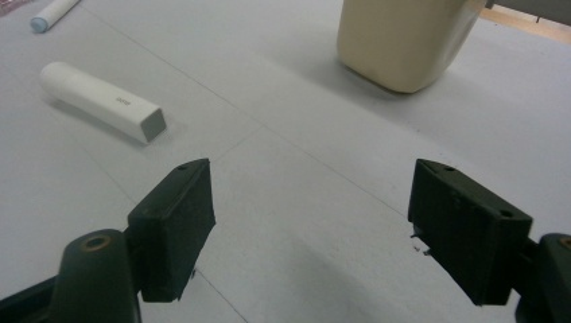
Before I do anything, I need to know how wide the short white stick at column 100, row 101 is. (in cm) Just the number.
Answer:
2.3
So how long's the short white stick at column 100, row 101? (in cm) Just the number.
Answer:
9.0
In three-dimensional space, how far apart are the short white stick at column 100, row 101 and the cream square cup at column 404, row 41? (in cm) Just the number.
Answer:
19.9
